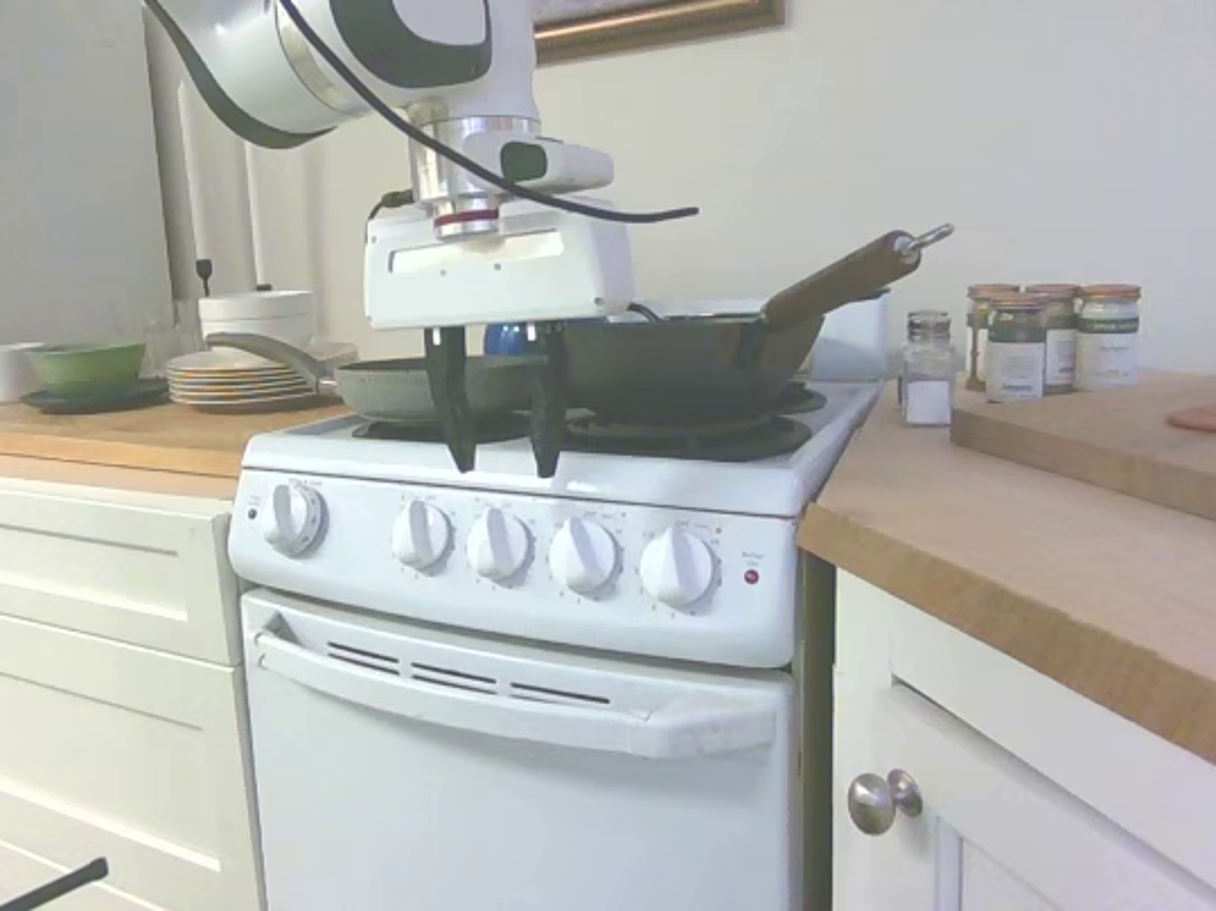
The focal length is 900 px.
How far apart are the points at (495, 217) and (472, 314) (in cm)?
6.4
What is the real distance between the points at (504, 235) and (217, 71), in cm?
19.4
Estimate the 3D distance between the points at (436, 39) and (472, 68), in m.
0.04
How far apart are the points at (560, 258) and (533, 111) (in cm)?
10.1
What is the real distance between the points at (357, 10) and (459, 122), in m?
0.10
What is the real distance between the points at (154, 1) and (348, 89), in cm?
13.3
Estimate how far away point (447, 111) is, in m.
0.54
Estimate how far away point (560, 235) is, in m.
0.53
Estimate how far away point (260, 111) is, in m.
0.53
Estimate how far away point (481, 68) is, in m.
0.52
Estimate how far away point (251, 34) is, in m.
0.50
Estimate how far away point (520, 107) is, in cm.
55.1
